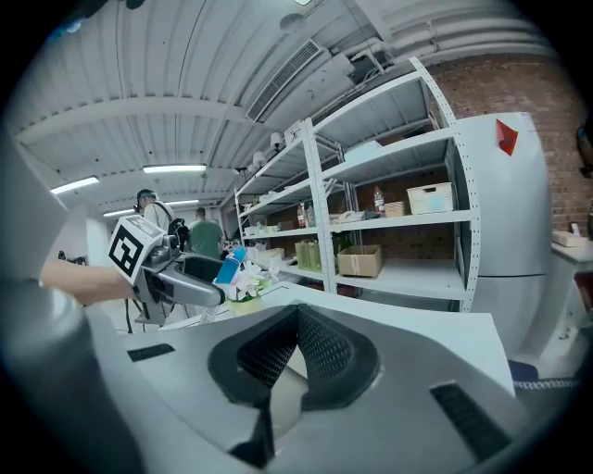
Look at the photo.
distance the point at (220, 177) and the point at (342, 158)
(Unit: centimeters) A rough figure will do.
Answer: 369 centimeters
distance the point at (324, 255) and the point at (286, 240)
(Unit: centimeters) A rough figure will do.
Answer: 148 centimeters
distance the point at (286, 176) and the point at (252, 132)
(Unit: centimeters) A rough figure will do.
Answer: 117 centimeters
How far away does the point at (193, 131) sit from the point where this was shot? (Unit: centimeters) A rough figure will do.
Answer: 168 centimeters
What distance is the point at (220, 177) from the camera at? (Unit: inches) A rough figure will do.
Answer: 145 inches
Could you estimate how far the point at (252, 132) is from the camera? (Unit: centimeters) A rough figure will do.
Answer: 216 centimeters
